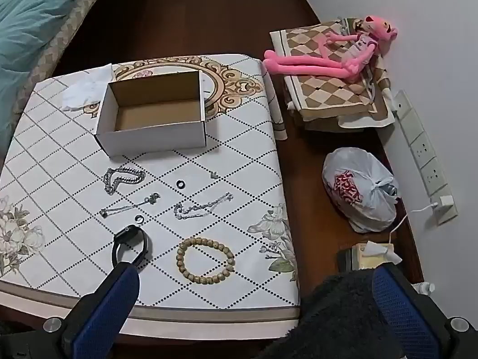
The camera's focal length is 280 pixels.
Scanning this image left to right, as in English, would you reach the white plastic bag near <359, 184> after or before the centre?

After.

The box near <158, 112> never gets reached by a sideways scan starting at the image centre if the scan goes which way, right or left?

Right.

